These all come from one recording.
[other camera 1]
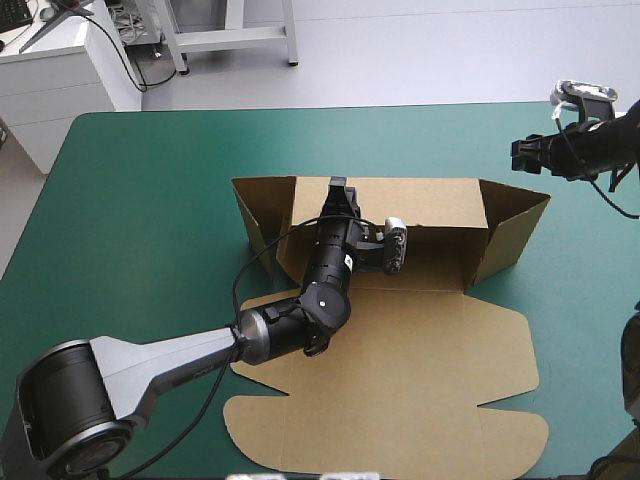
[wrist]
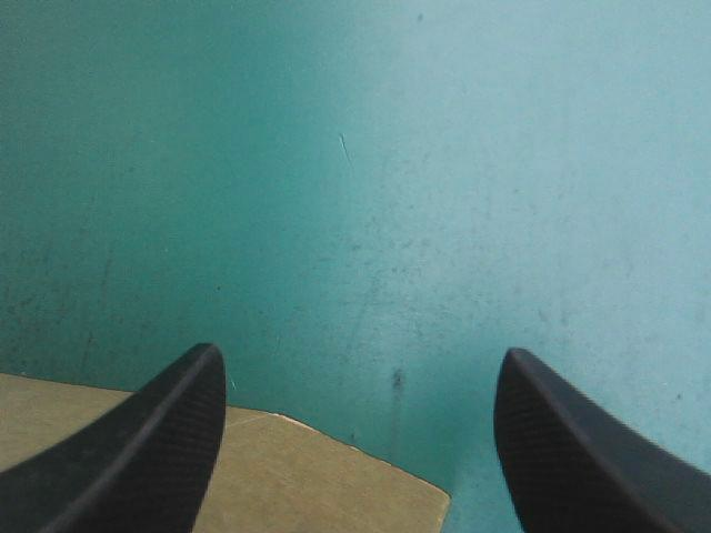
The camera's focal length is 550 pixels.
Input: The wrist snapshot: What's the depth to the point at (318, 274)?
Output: Its depth is about 31.8 cm.
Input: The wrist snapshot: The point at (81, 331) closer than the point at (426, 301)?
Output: No
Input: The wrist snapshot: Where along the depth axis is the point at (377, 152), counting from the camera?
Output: 32.5 cm or so.
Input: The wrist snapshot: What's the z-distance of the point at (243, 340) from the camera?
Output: Depth: 32.0 cm.
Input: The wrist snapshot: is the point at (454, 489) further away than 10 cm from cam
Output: Yes
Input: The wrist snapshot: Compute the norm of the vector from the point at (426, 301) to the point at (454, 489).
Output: approx 9.4 cm
